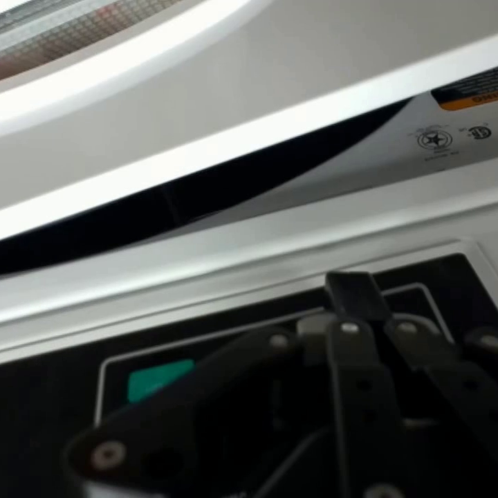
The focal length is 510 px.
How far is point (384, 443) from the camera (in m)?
0.080
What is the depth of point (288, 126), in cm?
20.4
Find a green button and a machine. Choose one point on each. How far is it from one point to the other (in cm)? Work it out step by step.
Green button: pixel (144, 377), depth ≈ 17.9 cm
Machine: pixel (108, 170), depth ≈ 20.9 cm
Offset across the image ≈ 8.1 cm
Depth offset = 20.9 - 17.9 = 3.0 cm
Distance = √(offset across the image² + depth offset²) = √(8.1² + 3.0²) = 8.6 cm
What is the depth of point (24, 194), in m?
0.218
